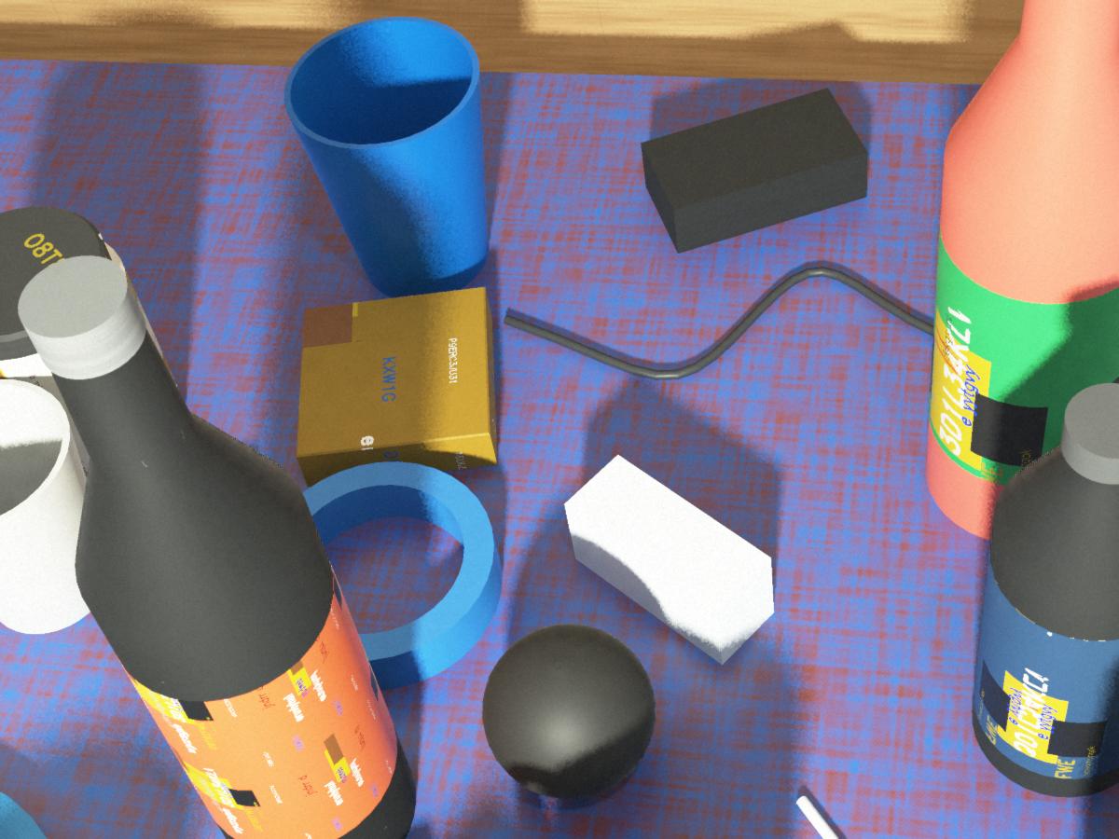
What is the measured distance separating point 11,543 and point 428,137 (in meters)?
0.247

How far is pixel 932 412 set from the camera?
0.741 m

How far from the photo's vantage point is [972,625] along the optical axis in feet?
2.405

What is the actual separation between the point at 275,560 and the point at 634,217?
1.302ft

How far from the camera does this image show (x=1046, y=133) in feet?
1.956

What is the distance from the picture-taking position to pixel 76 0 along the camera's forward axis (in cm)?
109.9

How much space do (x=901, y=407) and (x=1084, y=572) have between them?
23.7 centimetres

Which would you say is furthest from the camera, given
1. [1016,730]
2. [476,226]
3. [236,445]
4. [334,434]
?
[476,226]

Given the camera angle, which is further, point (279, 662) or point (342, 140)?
point (342, 140)

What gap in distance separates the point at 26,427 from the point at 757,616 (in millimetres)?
321

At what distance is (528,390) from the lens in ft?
2.756

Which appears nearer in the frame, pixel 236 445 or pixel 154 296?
pixel 236 445

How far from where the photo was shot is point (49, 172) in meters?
0.978

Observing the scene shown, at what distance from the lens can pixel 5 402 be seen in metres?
0.763

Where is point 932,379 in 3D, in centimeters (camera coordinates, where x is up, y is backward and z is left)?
(1.6, -73.0, -15.1)

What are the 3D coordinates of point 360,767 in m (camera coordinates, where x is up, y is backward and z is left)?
(-0.125, -0.647, 0.072)

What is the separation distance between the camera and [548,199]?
91.8 centimetres
